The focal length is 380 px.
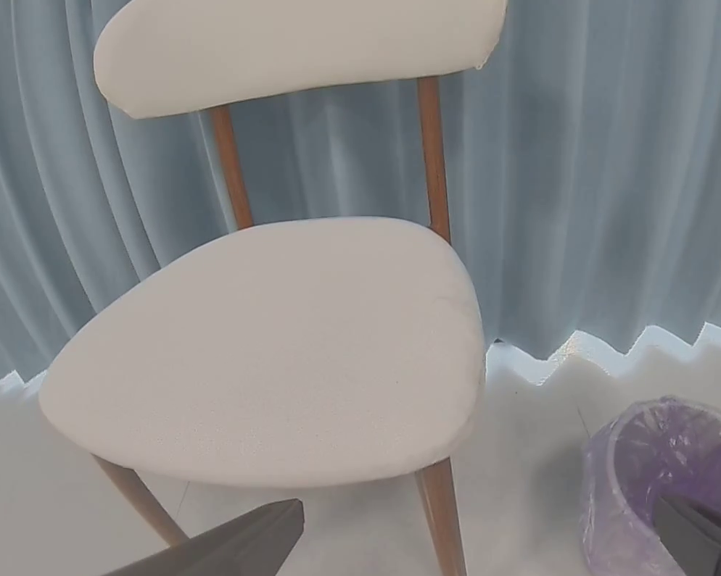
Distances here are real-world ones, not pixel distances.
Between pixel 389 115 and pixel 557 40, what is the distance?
0.947 feet

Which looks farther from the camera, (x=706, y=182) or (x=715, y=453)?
(x=706, y=182)

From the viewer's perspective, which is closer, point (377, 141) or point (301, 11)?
point (301, 11)

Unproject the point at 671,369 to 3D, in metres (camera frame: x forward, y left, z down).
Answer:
(0.675, -0.728, 0.188)

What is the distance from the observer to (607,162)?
572mm

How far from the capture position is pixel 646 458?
350 millimetres

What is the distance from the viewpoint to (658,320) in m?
0.75

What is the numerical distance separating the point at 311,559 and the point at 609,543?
0.48 meters

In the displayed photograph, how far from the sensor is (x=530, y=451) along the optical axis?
60.3 cm

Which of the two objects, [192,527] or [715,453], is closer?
[715,453]

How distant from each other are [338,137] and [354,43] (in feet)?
0.66

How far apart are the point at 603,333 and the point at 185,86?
3.119ft

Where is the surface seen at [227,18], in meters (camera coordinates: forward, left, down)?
(0.425, 0.183, -0.332)

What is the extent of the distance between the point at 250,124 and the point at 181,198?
0.21m

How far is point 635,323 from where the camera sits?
700mm

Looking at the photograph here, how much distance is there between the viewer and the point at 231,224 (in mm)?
679

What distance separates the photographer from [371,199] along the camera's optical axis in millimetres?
671

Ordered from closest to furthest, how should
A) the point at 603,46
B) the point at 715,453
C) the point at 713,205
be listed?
the point at 715,453 → the point at 603,46 → the point at 713,205

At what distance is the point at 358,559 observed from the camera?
53.9 centimetres

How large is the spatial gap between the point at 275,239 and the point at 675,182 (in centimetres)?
69.3

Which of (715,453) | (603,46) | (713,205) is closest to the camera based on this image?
(715,453)

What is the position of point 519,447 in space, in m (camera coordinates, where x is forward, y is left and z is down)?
(0.618, -0.286, 0.300)

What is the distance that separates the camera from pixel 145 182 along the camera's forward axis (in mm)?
694
